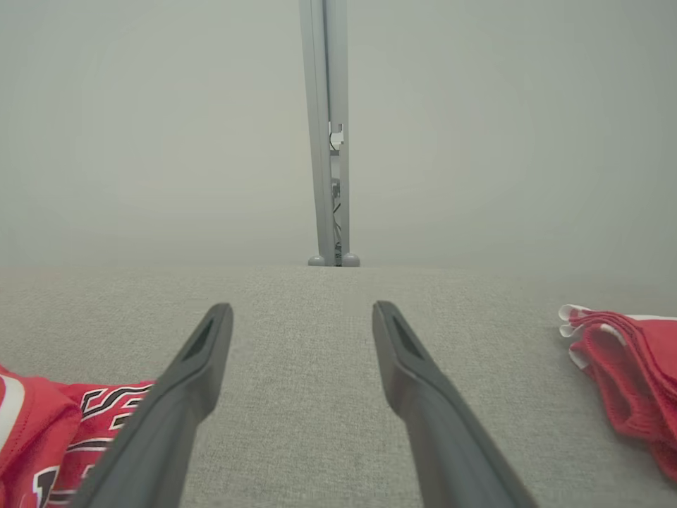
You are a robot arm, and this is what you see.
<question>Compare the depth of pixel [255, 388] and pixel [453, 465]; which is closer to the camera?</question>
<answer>Pixel [453, 465]</answer>
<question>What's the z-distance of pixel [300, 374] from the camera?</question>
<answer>~10.9 inches</answer>
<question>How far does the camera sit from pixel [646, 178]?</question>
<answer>~25.9 inches</answer>
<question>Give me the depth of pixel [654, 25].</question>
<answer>~22.1 inches</answer>
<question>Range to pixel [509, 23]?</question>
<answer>~23.0 inches</answer>
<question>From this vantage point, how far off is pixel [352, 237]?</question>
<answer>~30.3 inches</answer>
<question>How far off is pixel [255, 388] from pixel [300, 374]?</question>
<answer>~1.5 inches</answer>
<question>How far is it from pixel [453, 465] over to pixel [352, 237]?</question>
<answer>~28.1 inches</answer>
